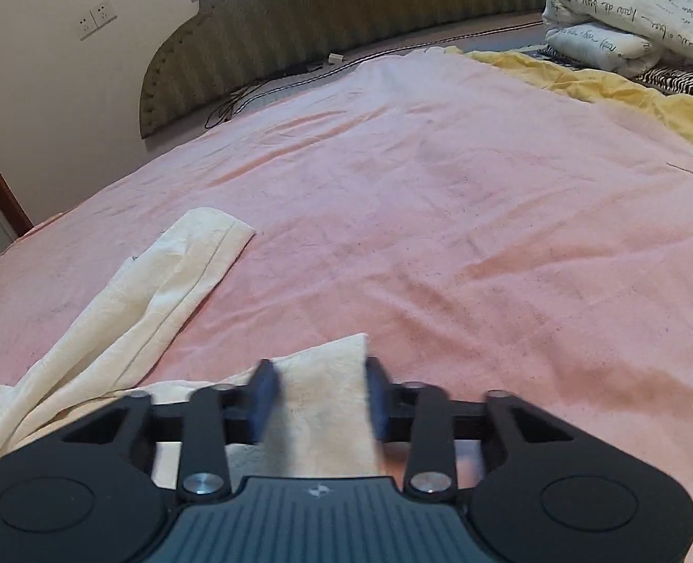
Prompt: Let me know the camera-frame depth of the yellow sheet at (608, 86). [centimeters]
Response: Approx. 32.0 cm.

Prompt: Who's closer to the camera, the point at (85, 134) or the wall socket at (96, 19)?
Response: The wall socket at (96, 19).

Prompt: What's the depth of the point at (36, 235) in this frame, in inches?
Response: Approx. 23.5 in.

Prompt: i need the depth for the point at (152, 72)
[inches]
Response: Approx. 43.8 in.

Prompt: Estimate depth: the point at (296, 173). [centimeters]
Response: Approx. 32.5 cm.

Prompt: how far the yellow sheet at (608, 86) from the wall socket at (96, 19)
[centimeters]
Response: Approx. 154.7 cm.

